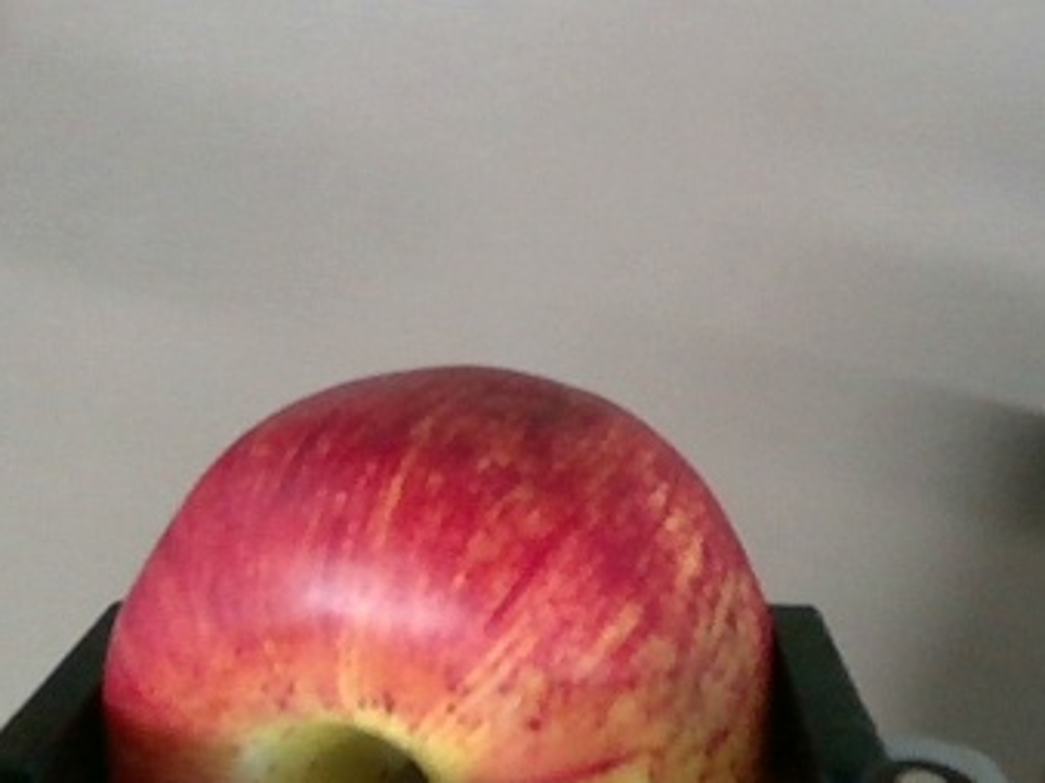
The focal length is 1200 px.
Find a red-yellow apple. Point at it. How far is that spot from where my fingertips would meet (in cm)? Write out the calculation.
Where the fingertips would meet: pixel (461, 683), depth ~ 16.4 cm
Red-yellow apple: pixel (442, 648), depth ~ 11.4 cm
Ahead = object depth - fingertip depth = 11.4 - 16.4 = -5.0 cm
Right of the fingertips ~ 0.1 cm
Down from the fingertips ~ -2.2 cm
Total distance = sqrt(ahead**2 + right**2 + down**2) = sqrt((-5.0)**2 + 0.1**2 + (-2.2)**2) = 5.5 cm
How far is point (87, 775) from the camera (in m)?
0.13
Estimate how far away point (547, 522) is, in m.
0.12
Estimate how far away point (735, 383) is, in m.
0.38
